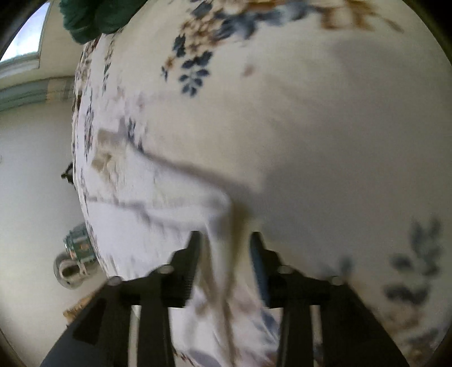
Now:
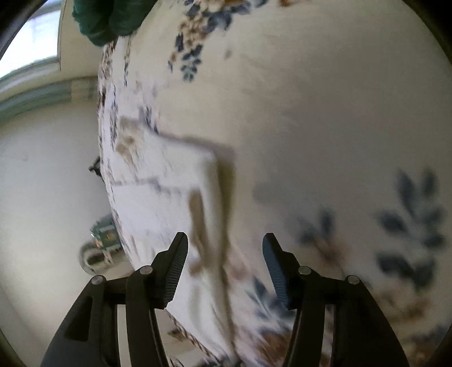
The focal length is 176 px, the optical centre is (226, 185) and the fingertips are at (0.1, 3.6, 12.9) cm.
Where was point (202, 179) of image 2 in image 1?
[210, 223]
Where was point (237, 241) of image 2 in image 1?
[245, 281]
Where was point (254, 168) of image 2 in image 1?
[272, 211]
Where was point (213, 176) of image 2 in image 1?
[226, 222]
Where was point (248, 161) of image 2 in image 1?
[265, 203]
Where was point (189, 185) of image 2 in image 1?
[191, 223]
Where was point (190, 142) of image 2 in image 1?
[191, 173]
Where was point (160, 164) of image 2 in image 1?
[147, 190]
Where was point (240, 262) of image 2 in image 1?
[247, 298]
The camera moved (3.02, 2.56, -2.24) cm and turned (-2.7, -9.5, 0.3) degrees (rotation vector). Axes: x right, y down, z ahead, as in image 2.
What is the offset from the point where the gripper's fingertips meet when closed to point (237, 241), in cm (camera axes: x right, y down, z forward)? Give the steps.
In image 1: (245, 281)
Lens distortion: significant, but it mostly cancels in the depth
Without the rotation = (245, 281) rotated by (2.7, 9.5, -0.3) degrees = (275, 273)
Disparity in x = 275 - 237 = 38 px
Pixels from centre = 275 - 226 = 49 px
Depth = (focal length * move right - pixels from centre * move ahead) / disparity = (176 * 3.02 - 49 * (-2.24)) / 38 = (531.52 - (-109.76)) / 38 = 641.28 / 38 = 16.9 cm
Right of the camera ≈ 1.0 cm
Down from the camera ≈ 5.6 cm
From the fingertips = (right, down, depth) - fingertips = (1.0, 5.6, 16.9) - (0.1, 3.6, 12.9) = (0.9, 2.0, 4.0) cm
Between the fingers? no
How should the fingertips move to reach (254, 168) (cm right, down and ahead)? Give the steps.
In image 1: (272, 211)
Lens distortion: small
Without the rotation = (272, 211) rotated by (2.7, 9.5, -0.3) degrees = (305, 204)
Disparity in x = 305 - 254 = 51 px
Pixels from centre = 305 - 226 = 79 px
Depth = (focal length * move right - pixels from centre * move ahead) / disparity = (176 * 3.02 - 79 * (-2.24)) / 51 = (531.52 - (-176.96)) / 51 = 708.48 / 51 = 13.9 cm
Right of the camera = (x - centre x) * depth / focal length = (254 - 226) * 13.9 / 176 = 2.2 cm
Down from the camera = (y - centre y) * depth / focal length = (168 - 185) * 13.9 / 176 = -1.3 cm
From the fingertips = (right, down, depth) - fingertips = (2.2, -1.3, 13.9) - (0.1, 3.6, 12.9) = (2.1, -4.9, 1.0) cm
Between the fingers? no
